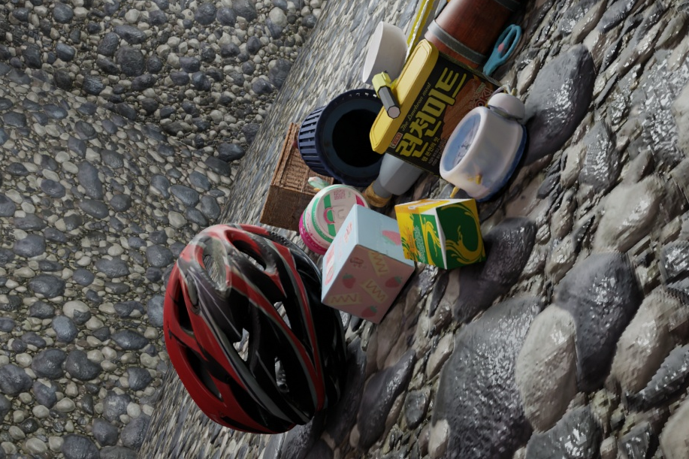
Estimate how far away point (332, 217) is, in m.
0.96
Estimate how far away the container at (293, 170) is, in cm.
133.7
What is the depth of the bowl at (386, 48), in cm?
112.9
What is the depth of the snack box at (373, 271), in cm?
82.7
